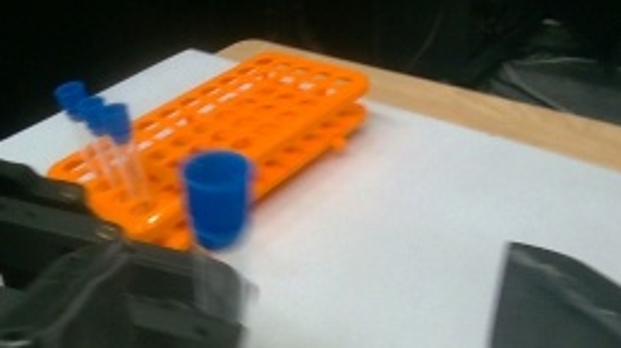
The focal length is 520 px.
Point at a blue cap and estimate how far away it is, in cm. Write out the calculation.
Location: (219, 169)
Endpoints: (218, 152), (218, 248)
Span in pixels = 248 - 152 = 96 px
Physical span ~ 2.2 cm
Distance = focal length * physical span / span in pixels = 520 * 2.2 / 96 = 11.9 cm
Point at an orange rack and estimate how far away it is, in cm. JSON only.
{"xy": [279, 109], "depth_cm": 40.2}
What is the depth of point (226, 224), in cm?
11.6
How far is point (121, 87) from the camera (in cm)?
59.1
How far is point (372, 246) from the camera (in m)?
0.343
